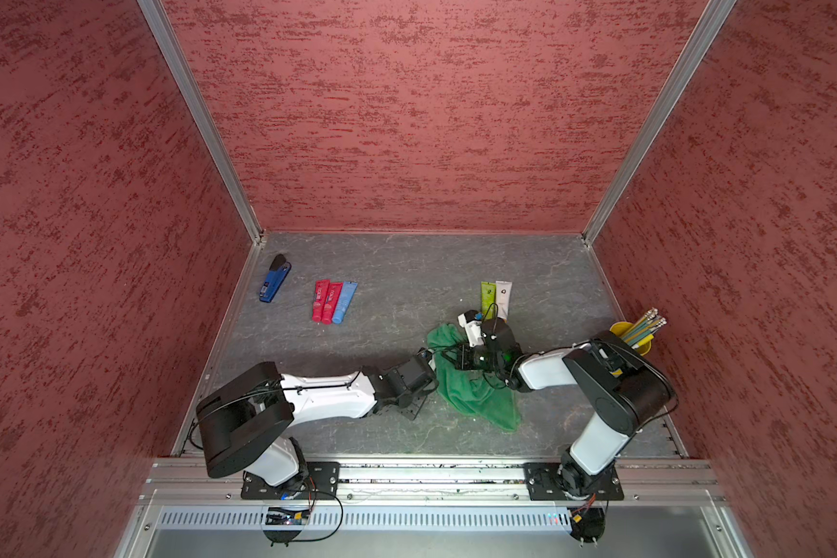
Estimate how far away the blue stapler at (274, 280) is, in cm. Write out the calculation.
Edge pixels: (263, 301), (285, 258)
Real span ≈ 14.8 cm
Span in the image = √((285 − 263)² + (301 − 258)²) = 48 px
Focal length ≈ 350 px
Distance from the camera = focal length × real span ÷ span in the image = 350 × 14.8 ÷ 48 = 107.9 cm
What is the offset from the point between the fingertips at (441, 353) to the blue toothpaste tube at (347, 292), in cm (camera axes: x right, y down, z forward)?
-27.4, -15.6, 12.2
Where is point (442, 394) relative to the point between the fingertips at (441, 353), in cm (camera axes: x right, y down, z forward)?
-0.4, 8.5, -7.0
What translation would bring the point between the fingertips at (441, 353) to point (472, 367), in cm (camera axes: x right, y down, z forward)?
6.6, 1.1, -9.1
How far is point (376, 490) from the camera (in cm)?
74.7
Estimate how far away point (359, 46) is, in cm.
80.0
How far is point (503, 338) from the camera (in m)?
0.758
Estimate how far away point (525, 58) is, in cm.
81.8
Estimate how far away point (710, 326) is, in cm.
77.6
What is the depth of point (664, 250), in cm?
91.5
